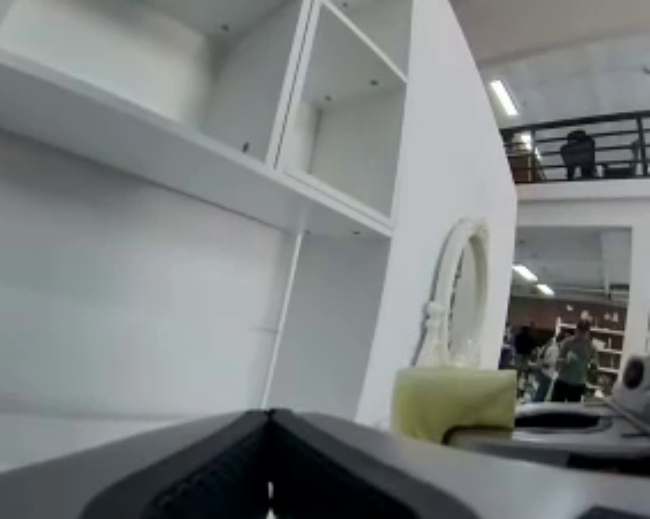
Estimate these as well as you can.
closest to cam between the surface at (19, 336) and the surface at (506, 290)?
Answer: The surface at (19, 336).
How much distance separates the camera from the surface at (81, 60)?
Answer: 0.423 metres.
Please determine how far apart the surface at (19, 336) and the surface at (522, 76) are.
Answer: 5.681 metres.
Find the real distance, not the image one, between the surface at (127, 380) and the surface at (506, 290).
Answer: 2.239 metres.
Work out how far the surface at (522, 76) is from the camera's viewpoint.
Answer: 4.271 metres.
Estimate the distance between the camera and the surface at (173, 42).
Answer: 0.534 metres.
